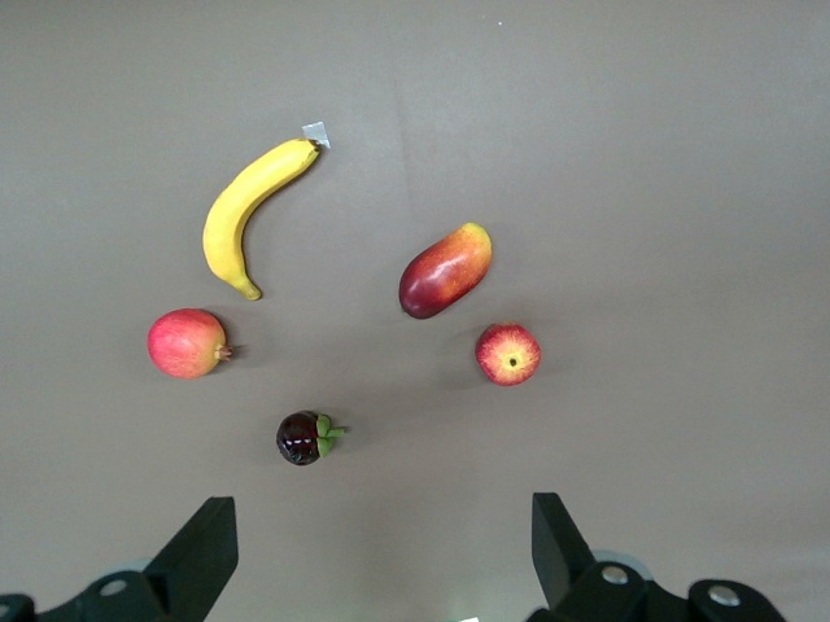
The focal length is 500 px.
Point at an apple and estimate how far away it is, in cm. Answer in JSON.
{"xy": [506, 354], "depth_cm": 53.6}
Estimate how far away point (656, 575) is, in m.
0.654
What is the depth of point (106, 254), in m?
0.569
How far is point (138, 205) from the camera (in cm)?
55.8
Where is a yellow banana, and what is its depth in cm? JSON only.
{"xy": [248, 214], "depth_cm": 54.1}
